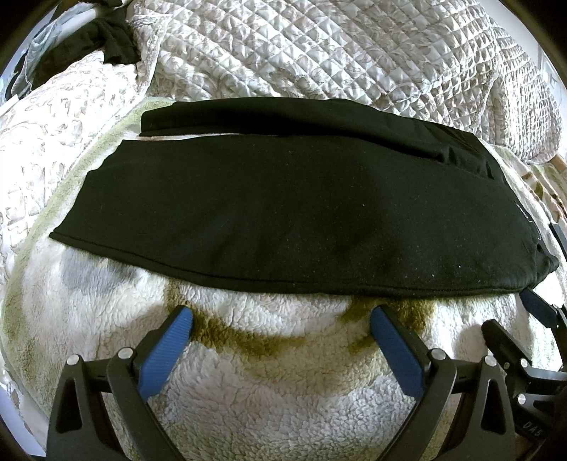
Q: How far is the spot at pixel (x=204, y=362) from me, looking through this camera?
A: roughly 9cm
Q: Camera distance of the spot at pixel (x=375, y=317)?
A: roughly 10cm
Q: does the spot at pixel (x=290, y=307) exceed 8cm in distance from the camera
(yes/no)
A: yes
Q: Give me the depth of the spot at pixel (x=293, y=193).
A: roughly 15cm
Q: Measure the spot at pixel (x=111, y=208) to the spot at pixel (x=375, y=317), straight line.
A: roughly 20cm
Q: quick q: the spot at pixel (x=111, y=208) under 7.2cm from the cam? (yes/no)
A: no
